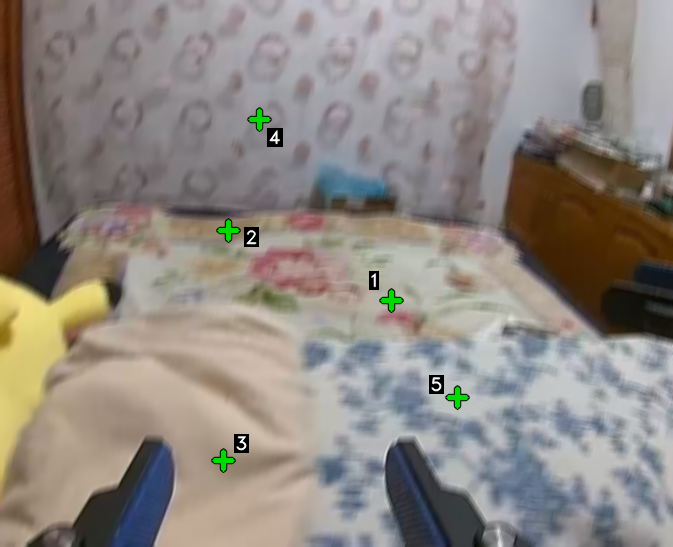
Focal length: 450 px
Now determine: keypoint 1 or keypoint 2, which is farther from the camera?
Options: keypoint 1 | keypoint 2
keypoint 2
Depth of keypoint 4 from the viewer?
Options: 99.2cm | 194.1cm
194.1cm
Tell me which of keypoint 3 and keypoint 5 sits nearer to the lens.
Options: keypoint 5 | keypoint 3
keypoint 3
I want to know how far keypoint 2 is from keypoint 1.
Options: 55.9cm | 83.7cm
55.9cm
